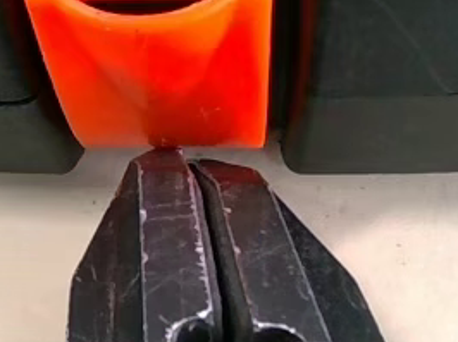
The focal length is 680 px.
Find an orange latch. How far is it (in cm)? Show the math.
Position in the image: (145, 54)
Endpoints: (35, 34), (271, 34)
Apparent span = 271 − 35 = 236 px
Real span ≈ 2.6 cm
Depth = focal length × real span / apparent span = 680 × 2.6 / 236 = 7.5 cm
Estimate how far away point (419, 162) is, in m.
0.097
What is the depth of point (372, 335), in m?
0.064
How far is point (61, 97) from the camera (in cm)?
8.6
